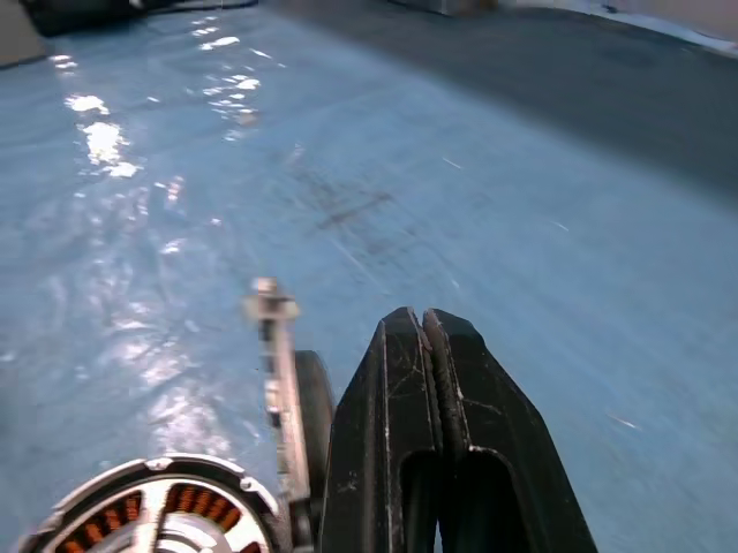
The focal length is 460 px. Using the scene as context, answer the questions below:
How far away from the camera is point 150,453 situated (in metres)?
0.199

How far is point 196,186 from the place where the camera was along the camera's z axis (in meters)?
0.354

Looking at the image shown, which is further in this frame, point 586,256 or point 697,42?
point 697,42

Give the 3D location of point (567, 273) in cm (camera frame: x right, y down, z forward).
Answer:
(11.6, -0.5, 26.1)

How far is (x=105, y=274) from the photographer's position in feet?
0.937

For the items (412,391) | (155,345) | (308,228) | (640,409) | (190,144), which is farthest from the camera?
(190,144)

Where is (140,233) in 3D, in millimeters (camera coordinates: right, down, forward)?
(-157, -34, 315)

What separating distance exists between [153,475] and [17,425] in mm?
103

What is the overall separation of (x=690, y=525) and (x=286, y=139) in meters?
0.368

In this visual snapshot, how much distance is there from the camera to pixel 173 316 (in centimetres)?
25.7

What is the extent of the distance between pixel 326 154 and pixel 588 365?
257 mm

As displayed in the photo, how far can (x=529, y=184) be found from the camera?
32.8cm

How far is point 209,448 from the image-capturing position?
0.199 m

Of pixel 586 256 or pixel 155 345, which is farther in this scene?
pixel 586 256

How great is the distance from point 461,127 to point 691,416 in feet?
0.945

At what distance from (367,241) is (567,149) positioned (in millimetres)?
193

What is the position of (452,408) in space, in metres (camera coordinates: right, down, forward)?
(0.013, 0.019, 0.067)

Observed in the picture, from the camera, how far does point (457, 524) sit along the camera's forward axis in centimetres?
6.7

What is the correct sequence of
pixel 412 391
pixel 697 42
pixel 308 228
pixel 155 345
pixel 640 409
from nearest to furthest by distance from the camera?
pixel 412 391 < pixel 640 409 < pixel 155 345 < pixel 308 228 < pixel 697 42

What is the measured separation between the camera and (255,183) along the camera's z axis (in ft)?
1.156

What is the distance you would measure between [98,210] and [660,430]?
14.77 inches

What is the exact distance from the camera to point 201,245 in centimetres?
30.1

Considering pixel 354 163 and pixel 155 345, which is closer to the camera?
pixel 155 345
